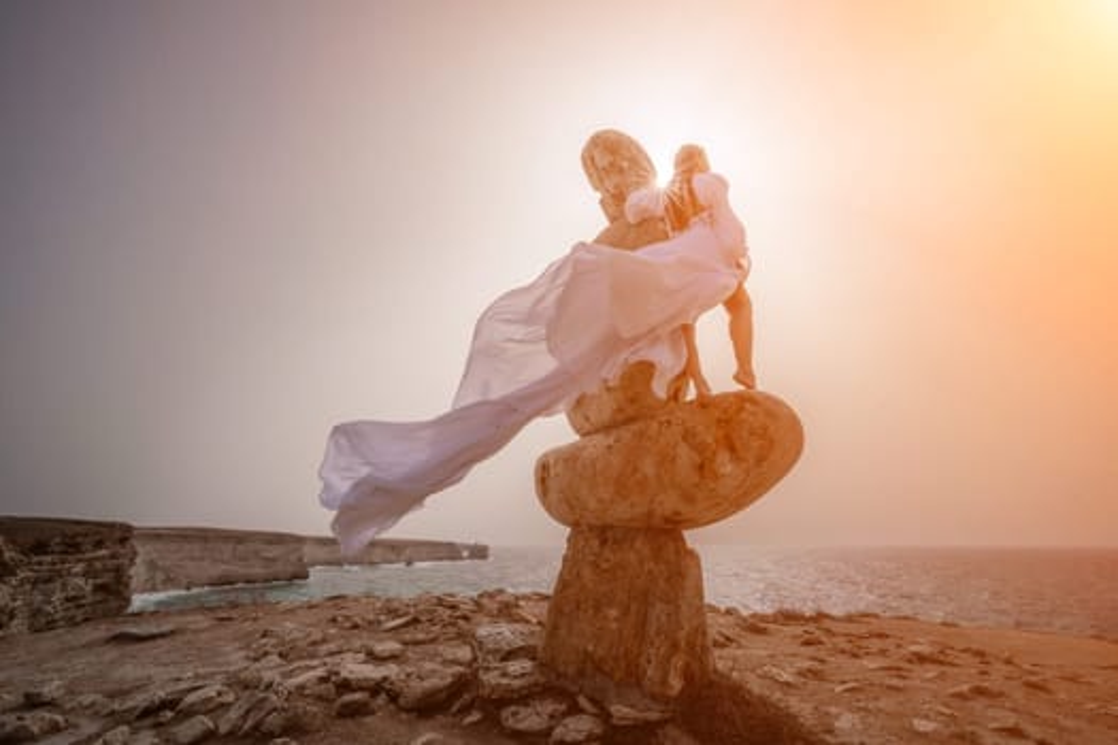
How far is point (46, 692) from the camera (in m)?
3.88
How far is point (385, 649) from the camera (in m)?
4.34
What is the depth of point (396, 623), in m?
5.31
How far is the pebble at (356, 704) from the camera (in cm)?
324.8
